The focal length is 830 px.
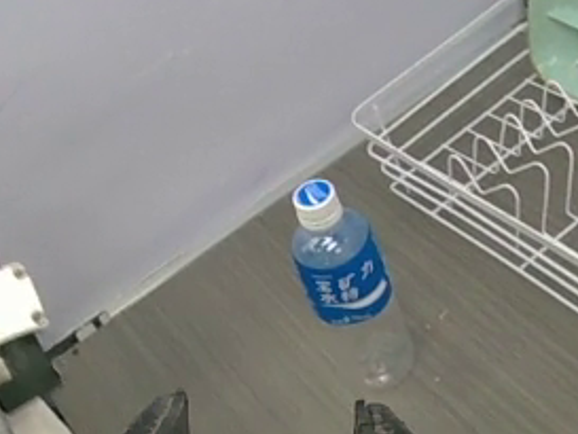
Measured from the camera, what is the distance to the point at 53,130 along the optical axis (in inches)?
31.53

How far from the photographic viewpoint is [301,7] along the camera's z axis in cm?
88.3

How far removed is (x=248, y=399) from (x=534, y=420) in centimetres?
24.7

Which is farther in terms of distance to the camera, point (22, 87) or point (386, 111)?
point (386, 111)

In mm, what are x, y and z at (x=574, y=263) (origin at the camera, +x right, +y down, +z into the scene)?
(249, 41, 721)

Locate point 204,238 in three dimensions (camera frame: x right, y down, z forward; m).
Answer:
(-0.098, 0.026, 0.962)

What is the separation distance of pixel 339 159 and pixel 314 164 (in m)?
0.031

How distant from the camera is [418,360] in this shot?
2.307 feet

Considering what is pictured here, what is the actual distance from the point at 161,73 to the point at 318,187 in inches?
12.52

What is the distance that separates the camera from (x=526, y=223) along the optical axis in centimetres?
75.9

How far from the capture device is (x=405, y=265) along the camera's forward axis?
0.778 metres

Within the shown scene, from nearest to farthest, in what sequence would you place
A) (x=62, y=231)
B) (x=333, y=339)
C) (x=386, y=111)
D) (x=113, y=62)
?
(x=333, y=339) → (x=113, y=62) → (x=62, y=231) → (x=386, y=111)

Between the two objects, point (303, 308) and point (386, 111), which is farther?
point (386, 111)

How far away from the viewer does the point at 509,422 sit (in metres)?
0.638

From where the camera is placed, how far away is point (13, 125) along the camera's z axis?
77.7 cm

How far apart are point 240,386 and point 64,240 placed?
0.259m

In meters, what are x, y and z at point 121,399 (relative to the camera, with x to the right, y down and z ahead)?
(-0.159, 0.173, 0.774)

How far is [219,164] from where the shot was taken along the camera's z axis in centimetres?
92.3

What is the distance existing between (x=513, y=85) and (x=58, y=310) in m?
0.544

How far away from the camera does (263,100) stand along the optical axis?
91.3 cm

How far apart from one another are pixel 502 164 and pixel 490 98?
110 millimetres

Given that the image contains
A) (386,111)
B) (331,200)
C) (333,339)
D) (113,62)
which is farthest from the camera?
(386,111)

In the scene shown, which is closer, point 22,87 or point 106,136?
point 22,87
